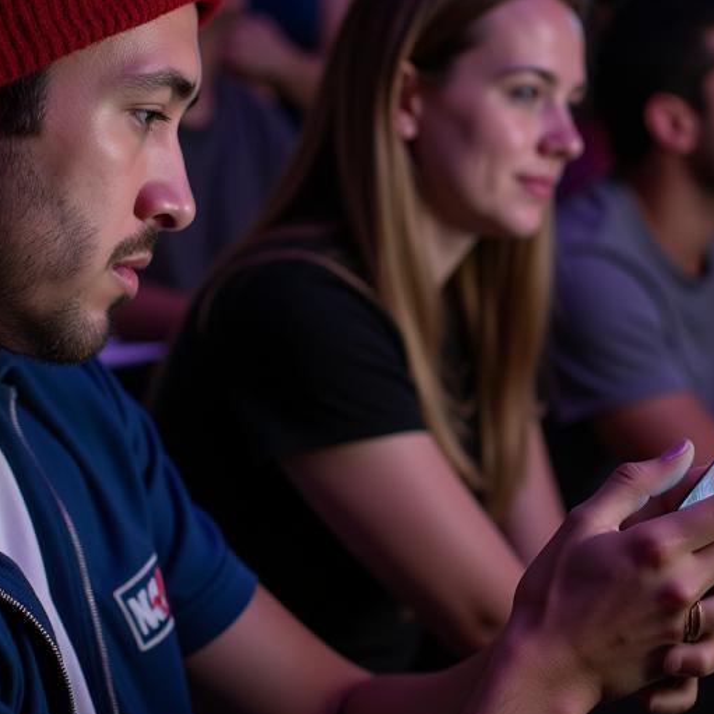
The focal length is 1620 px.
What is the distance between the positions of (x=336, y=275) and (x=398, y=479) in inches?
9.1

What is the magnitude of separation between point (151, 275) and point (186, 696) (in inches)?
60.3

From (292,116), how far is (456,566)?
7.00 feet

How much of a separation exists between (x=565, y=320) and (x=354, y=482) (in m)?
0.73

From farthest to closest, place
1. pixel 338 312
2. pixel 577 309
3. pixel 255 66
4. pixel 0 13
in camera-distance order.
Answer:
pixel 255 66, pixel 577 309, pixel 338 312, pixel 0 13

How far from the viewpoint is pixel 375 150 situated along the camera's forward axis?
1.70 meters

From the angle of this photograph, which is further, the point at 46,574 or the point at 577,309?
the point at 577,309

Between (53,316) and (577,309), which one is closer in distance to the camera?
(53,316)

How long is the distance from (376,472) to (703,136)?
3.63 feet

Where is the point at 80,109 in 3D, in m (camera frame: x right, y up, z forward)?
(-0.17, 0.15, 0.99)

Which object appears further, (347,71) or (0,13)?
(347,71)

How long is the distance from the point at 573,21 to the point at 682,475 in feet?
2.75

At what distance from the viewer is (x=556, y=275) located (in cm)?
217

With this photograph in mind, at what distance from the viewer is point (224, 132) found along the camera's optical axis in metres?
2.77

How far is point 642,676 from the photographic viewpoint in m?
1.06

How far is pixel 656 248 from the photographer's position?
233 centimetres

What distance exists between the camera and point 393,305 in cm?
161

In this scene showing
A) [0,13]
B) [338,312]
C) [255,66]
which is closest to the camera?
[0,13]

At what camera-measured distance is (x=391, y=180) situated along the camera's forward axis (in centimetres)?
169

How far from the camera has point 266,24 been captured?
340cm

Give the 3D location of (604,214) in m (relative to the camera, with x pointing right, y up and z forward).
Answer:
(0.35, 0.20, 2.30)

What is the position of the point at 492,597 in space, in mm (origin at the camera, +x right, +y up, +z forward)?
(122, -215, 1462)

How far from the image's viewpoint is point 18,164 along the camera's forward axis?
0.97 meters
